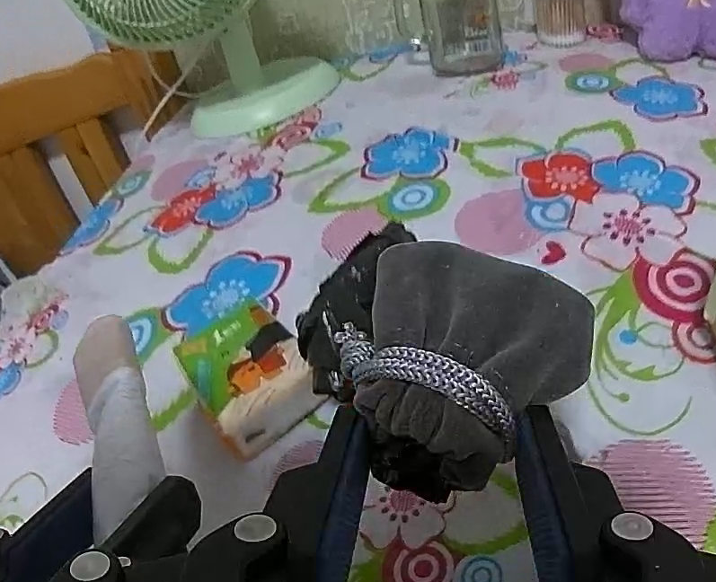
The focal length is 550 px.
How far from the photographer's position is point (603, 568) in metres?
0.069

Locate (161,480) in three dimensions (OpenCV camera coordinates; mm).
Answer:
(-60, 55, 151)

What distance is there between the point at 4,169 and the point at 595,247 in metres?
0.913

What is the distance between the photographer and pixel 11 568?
111 millimetres

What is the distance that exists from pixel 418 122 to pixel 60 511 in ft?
1.323

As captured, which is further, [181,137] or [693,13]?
[181,137]

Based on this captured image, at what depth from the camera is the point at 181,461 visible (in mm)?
252

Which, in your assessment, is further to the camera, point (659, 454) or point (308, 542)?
point (659, 454)

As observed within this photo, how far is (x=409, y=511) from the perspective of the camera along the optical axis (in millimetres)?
203

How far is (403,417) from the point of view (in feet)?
0.360

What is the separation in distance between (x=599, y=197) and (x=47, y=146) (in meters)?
0.821

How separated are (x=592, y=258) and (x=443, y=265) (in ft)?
0.599

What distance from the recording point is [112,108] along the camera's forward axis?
0.698 meters

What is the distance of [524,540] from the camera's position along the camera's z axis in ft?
0.593

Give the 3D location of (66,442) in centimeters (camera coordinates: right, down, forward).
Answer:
(-17.2, 8.6, 28.1)

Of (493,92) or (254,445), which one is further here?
(493,92)

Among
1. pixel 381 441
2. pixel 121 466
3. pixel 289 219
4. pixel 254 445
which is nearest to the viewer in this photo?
pixel 381 441

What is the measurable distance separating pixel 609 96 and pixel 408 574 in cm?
40.6

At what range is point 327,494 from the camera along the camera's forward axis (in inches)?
3.57

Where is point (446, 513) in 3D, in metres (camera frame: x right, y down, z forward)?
(0.032, 0.085, 0.198)

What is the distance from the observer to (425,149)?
16.17 inches

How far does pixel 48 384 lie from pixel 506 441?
32.2cm

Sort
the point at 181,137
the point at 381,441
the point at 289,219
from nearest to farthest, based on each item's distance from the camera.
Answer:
1. the point at 381,441
2. the point at 289,219
3. the point at 181,137
